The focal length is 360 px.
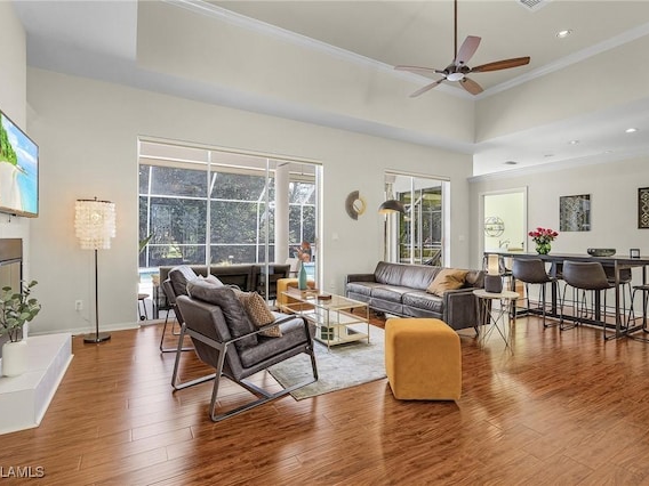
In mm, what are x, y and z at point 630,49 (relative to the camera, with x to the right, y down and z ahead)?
(4132, -2617, 4755)

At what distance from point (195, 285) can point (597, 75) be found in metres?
6.06

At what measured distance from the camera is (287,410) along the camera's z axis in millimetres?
2623

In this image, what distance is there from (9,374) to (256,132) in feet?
14.1

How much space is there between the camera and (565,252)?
23.8 feet

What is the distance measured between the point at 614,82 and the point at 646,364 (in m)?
3.77

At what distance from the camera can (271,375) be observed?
10.7ft

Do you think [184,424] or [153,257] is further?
[153,257]

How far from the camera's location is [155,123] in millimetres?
4992

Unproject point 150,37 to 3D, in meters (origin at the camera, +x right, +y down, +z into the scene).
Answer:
(-2.08, -2.46, 4.32)

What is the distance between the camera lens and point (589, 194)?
685 cm

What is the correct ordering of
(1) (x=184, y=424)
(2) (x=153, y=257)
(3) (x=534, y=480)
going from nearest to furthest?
(3) (x=534, y=480), (1) (x=184, y=424), (2) (x=153, y=257)

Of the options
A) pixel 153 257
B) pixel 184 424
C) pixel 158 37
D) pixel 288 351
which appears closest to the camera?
pixel 184 424

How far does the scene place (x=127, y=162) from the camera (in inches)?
191

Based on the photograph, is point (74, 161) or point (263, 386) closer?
point (263, 386)

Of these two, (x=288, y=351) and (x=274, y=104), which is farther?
(x=274, y=104)

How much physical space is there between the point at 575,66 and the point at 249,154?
5.16m

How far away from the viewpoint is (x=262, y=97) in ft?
16.6

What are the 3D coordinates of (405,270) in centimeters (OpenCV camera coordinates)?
(138, 48, 607)

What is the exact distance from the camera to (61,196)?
4479mm

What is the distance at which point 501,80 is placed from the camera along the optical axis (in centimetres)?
627

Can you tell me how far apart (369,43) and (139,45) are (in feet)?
10.2

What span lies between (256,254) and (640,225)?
6695mm
